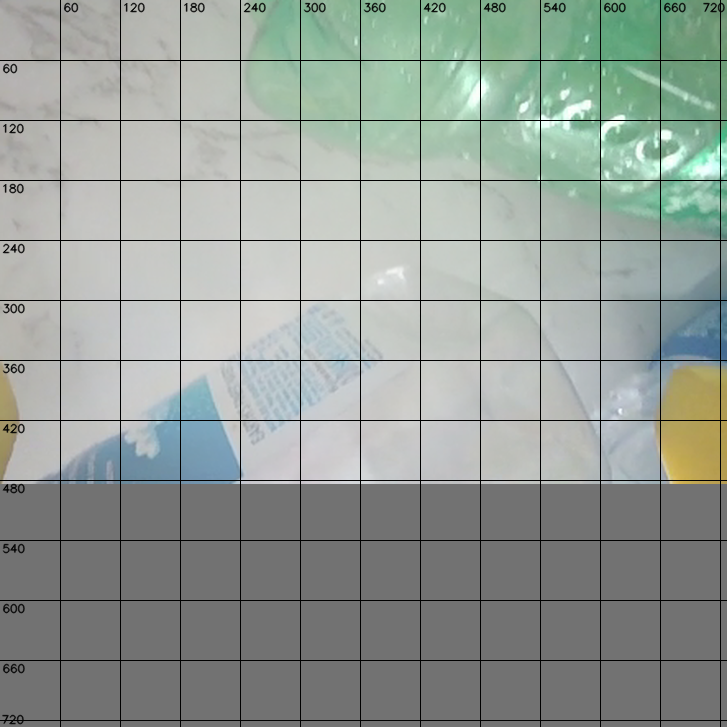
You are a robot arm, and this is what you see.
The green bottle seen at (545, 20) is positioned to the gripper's right.
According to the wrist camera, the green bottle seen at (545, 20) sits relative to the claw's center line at 2.0 inches up.
